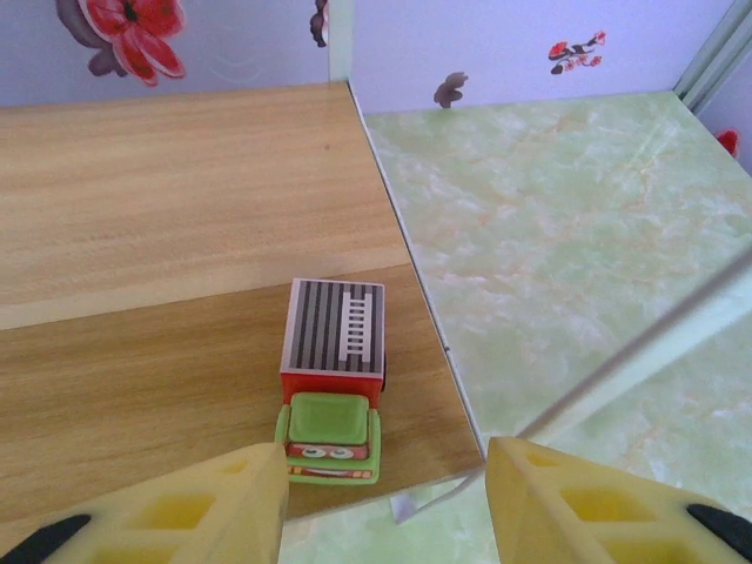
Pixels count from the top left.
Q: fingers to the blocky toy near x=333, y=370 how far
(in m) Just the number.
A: 0.029
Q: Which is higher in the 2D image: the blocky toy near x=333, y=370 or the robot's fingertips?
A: the blocky toy near x=333, y=370
